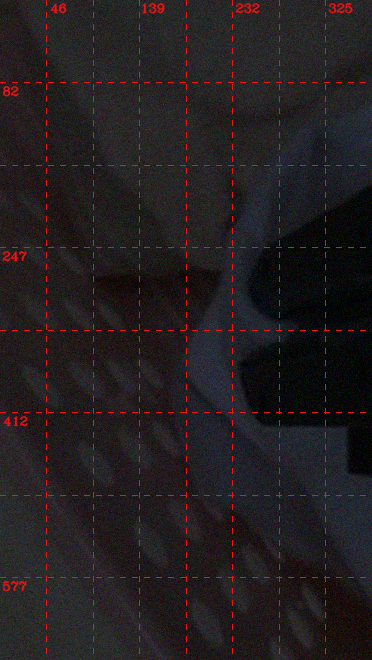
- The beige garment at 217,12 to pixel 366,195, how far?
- around 3.8 inches
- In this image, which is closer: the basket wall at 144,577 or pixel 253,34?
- the basket wall at 144,577
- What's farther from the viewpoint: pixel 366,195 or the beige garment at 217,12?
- the beige garment at 217,12
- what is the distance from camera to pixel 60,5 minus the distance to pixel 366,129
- around 2.1 inches
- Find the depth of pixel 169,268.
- around 7.0 inches
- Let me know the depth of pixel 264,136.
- around 6.5 inches
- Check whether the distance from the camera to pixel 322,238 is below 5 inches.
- yes
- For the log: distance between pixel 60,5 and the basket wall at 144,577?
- around 5.0 inches
